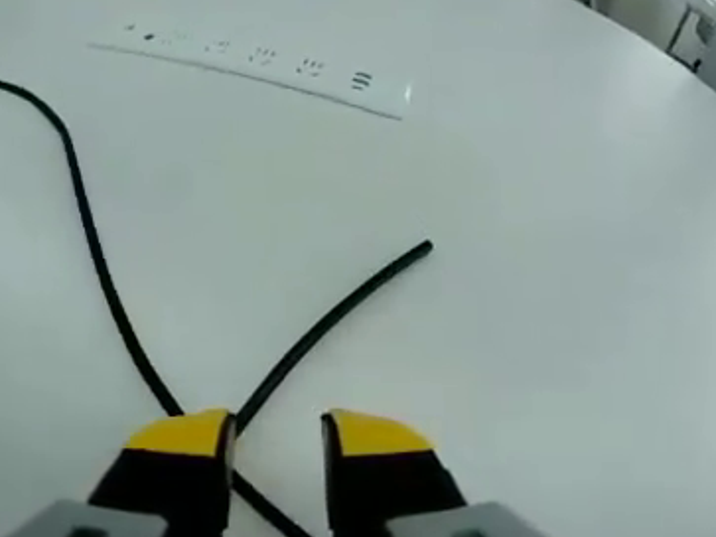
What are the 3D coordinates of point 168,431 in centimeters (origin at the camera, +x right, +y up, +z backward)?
(-4.8, -4.5, -9.6)

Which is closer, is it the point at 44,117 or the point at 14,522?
the point at 14,522

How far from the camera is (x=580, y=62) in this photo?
1.451 feet

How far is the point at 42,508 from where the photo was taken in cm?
12.5

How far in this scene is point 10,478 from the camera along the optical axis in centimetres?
12.6

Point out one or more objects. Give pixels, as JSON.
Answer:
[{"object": "cable", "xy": [87, 222]}]

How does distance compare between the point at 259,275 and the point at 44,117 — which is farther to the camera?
the point at 44,117

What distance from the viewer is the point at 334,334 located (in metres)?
0.202

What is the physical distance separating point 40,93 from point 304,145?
9.31 inches

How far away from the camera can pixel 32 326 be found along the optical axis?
166 mm

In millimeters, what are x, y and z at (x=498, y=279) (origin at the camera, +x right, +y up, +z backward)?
(83, -7, -238)

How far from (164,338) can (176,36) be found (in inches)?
11.41

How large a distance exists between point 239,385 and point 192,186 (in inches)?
4.86

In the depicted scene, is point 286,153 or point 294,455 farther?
point 286,153

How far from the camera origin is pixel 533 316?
0.752 feet

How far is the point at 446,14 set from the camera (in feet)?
1.389

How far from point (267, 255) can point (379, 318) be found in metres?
0.068

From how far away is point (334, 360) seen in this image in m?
0.196
